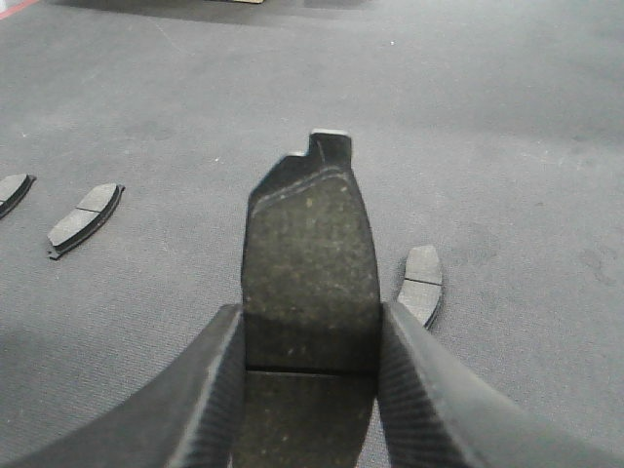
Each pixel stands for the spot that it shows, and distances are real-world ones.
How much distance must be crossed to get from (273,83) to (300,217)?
668mm

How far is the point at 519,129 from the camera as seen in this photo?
2.076ft

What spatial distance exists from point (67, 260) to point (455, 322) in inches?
14.81

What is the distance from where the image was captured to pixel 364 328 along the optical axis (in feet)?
0.39

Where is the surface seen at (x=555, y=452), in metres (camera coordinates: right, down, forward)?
(0.033, 0.032, 0.065)

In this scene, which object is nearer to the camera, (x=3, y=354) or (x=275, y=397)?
(x=275, y=397)

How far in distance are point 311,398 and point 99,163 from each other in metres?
0.56

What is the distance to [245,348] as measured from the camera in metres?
0.12

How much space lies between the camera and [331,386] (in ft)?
0.39

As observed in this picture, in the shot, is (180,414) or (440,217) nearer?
(180,414)

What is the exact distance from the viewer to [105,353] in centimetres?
40.5

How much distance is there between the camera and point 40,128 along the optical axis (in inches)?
26.49

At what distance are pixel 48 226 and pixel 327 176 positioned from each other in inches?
19.40

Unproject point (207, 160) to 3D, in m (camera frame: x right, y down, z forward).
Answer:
(-0.130, -0.071, 0.602)

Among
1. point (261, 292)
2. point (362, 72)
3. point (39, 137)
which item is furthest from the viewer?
point (362, 72)

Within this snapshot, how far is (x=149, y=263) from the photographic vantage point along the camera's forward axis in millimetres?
477

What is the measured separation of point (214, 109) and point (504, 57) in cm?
47.7

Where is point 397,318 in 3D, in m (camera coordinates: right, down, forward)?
(0.020, 0.024, 0.113)

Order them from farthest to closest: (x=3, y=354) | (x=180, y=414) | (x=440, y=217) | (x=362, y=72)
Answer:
(x=362, y=72), (x=440, y=217), (x=3, y=354), (x=180, y=414)

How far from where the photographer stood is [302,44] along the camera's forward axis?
0.86m

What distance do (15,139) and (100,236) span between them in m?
0.26

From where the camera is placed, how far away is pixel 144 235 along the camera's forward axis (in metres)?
0.51

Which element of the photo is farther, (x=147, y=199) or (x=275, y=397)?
(x=147, y=199)
